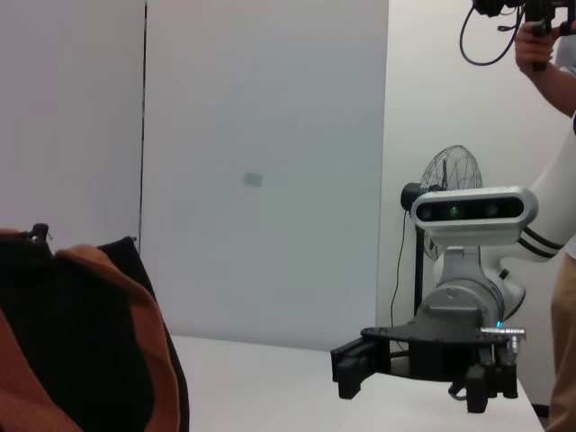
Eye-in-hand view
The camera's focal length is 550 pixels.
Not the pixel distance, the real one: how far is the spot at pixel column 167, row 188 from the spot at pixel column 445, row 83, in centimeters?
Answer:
~139.7 cm
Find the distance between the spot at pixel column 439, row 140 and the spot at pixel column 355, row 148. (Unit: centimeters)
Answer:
~127.0 cm
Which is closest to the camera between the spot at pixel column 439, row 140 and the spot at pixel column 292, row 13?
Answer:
the spot at pixel column 292, row 13
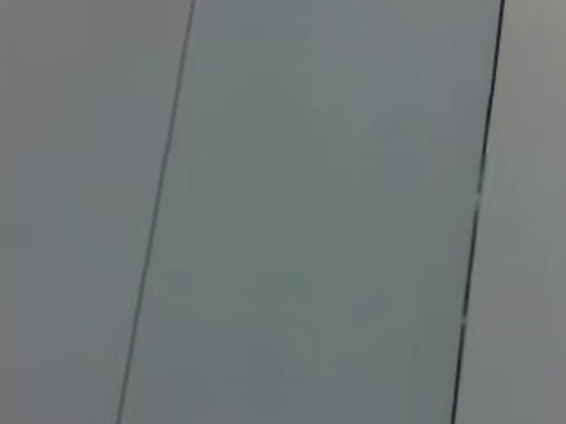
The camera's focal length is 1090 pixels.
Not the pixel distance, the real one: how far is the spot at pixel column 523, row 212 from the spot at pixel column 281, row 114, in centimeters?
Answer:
~34.0 cm
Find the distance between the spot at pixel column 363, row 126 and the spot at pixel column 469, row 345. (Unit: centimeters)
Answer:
~27.6 cm
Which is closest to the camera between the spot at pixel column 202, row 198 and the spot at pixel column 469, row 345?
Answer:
the spot at pixel column 202, row 198
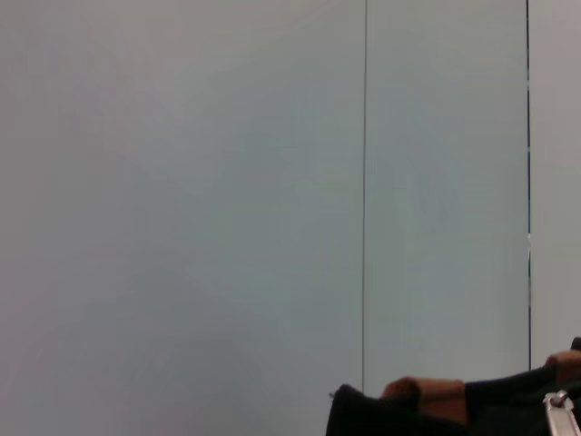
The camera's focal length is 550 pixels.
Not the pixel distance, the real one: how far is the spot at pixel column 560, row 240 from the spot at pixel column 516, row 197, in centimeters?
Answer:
~8.0 cm
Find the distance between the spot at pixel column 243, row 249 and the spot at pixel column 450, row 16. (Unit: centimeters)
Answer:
~40.6 cm
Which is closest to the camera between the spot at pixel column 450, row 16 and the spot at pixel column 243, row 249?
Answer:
the spot at pixel column 243, row 249
